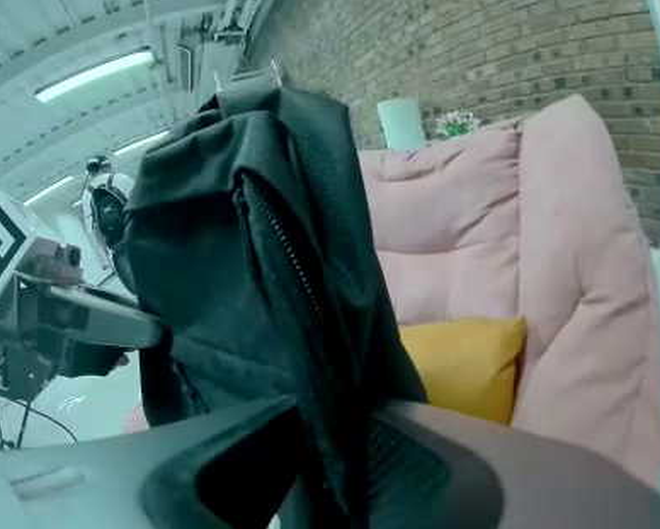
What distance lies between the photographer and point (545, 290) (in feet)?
0.929

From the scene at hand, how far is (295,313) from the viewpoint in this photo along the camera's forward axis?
96 mm

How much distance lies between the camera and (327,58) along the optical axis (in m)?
1.645

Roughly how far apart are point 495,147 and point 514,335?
298 mm

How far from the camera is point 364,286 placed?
0.101 m

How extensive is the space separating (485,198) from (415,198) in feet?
0.389

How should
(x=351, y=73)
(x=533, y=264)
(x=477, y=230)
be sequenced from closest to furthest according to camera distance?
1. (x=533, y=264)
2. (x=477, y=230)
3. (x=351, y=73)

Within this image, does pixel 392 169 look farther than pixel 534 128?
Yes

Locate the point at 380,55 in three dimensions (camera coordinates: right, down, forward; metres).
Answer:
(0.308, -1.258, 1.286)

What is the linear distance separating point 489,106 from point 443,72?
300mm

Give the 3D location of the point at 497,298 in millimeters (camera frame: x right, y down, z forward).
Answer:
(266, 53, 365)

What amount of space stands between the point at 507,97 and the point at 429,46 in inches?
19.08

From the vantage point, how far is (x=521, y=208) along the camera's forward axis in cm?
35.3

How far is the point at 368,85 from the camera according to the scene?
4.883 ft

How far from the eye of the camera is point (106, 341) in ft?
0.471

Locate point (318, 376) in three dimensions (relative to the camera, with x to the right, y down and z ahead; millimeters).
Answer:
(-4, 44, 94)

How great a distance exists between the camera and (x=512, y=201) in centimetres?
36.3

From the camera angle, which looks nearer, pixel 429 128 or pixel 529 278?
pixel 529 278

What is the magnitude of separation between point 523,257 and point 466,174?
0.528 feet

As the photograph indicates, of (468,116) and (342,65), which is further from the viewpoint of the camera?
(342,65)

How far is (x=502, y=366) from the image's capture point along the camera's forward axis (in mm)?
267

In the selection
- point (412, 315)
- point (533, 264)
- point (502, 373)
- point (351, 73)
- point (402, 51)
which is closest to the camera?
point (502, 373)

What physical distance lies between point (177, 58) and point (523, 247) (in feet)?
13.033
